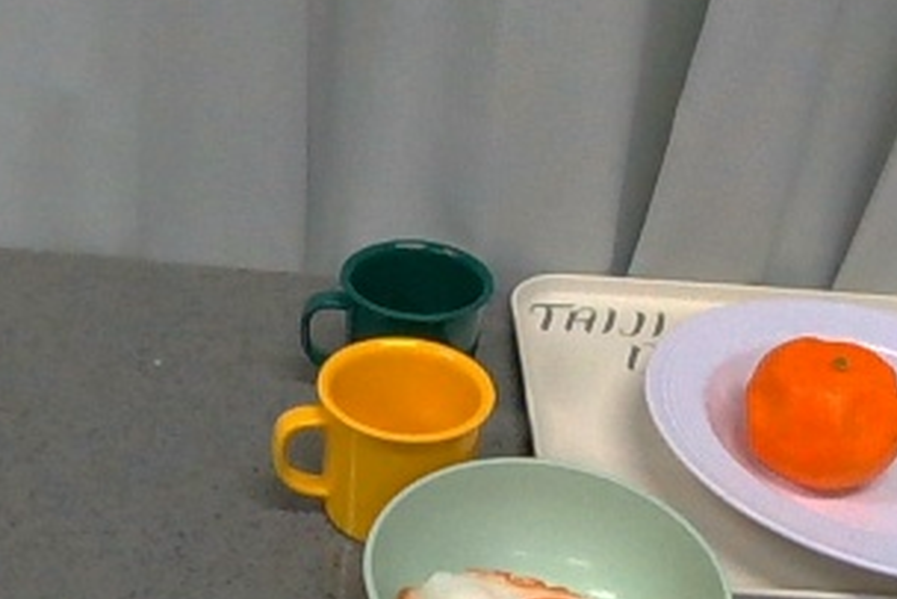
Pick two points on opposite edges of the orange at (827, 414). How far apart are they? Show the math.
True size ≈ 7.1 cm
Edge pixels: (827, 340), (827, 491)
Size in the image = 491 - 340 = 151 px
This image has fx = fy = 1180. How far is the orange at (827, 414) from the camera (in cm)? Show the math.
Depth = focal length * true size / size in the image = 1180 * 7.1 / 151 = 55.5 cm
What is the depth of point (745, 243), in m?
0.69
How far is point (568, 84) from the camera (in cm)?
64.5
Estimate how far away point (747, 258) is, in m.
0.70
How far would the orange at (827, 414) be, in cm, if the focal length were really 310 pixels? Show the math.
Depth = focal length * true size / size in the image = 310 * 7.1 / 151 = 14.6 cm
